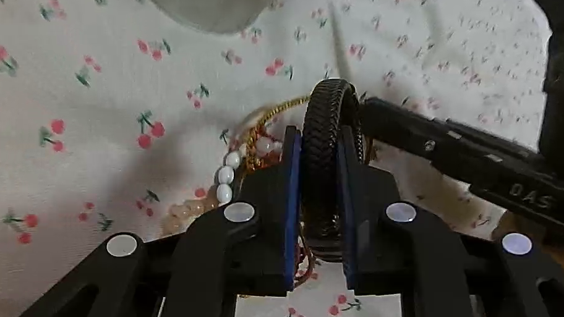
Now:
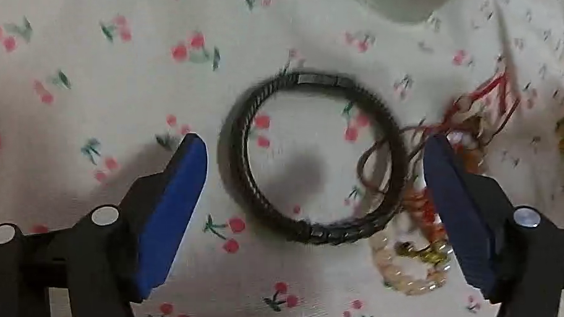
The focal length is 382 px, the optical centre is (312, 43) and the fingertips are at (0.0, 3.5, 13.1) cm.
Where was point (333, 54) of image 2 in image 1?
[125, 62]
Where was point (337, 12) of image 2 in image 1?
[135, 23]
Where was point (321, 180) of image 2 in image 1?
[113, 183]
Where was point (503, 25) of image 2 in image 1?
[337, 33]
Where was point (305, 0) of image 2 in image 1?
[101, 13]
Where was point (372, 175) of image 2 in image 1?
[166, 181]
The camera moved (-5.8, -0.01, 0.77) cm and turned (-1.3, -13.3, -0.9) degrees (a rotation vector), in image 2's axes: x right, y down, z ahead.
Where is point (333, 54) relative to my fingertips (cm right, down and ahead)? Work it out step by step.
In image 1: (125, 62)
Lens distortion: too large to triangulate
Depth by eye ≈ 17.2 cm
Right of the camera = (x - centre x) · depth / focal length = (333 - 312) · 17.2 / 382 = 0.9 cm
Down from the camera = (y - centre y) · depth / focal length = (54 - 43) · 17.2 / 382 = 0.5 cm
From the fingertips = (right, down, depth) - fingertips = (0.9, 0.5, 17.2) - (0.0, 3.5, 13.1) = (0.9, -3.0, 4.1) cm
Would closing now pinch that exact spot? no
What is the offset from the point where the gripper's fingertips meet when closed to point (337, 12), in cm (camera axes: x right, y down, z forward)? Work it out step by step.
In image 1: (135, 23)
Lens distortion: too large to triangulate
Depth by eye ≈ 18.3 cm
Right of the camera = (x - centre x) · depth / focal length = (337 - 312) · 18.3 / 382 = 1.2 cm
Down from the camera = (y - centre y) · depth / focal length = (12 - 43) · 18.3 / 382 = -1.5 cm
From the fingertips = (right, down, depth) - fingertips = (1.2, -1.5, 18.3) - (0.0, 3.5, 13.1) = (1.2, -5.0, 5.2) cm
Would closing now pinch that exact spot? no
